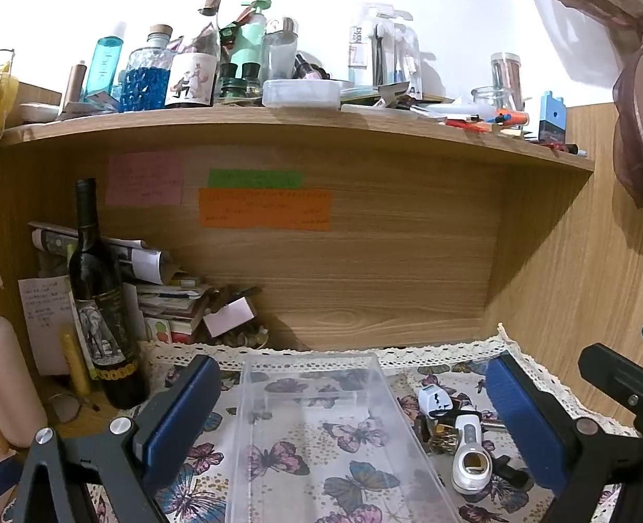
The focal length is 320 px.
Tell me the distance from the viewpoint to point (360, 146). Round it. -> 43 cm.
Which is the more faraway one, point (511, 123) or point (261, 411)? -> Point (261, 411).
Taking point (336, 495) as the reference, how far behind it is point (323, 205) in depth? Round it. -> 24 cm.
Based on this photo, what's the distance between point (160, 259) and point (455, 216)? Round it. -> 47 cm.
